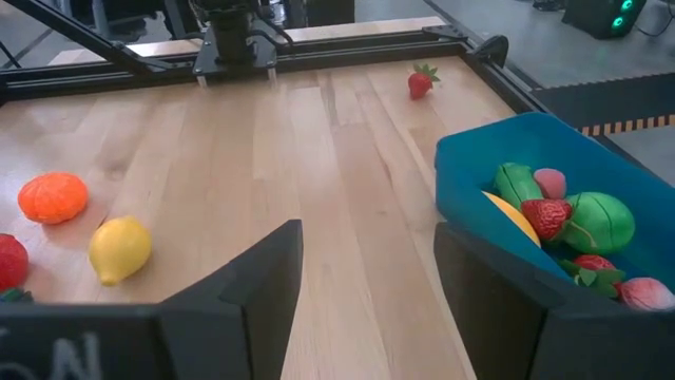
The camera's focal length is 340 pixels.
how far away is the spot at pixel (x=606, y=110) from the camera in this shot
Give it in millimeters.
1914
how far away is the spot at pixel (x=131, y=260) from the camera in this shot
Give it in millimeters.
270
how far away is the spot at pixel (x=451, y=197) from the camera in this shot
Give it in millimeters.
290
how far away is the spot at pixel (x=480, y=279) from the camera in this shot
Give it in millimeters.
81
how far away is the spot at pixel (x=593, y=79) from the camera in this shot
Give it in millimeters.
2246
